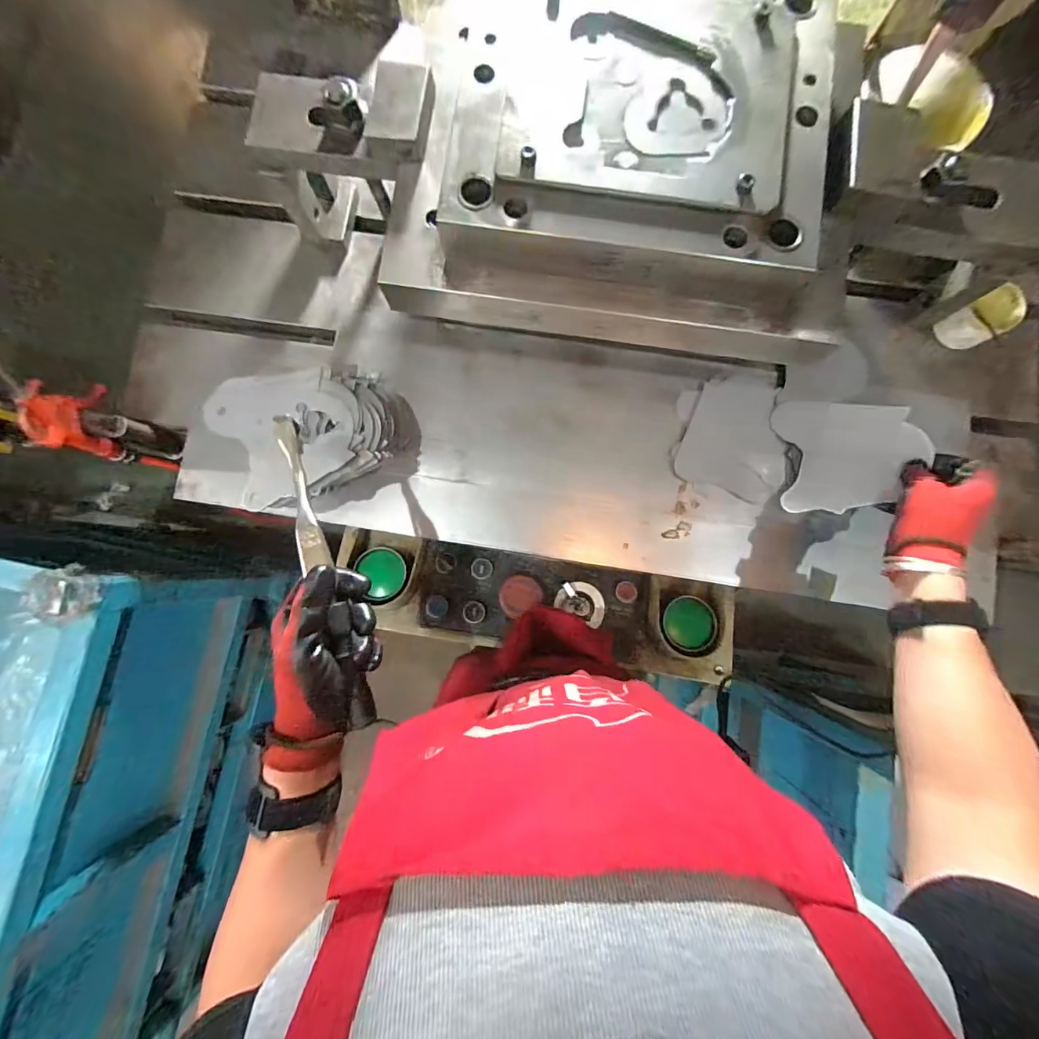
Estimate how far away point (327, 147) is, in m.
0.445
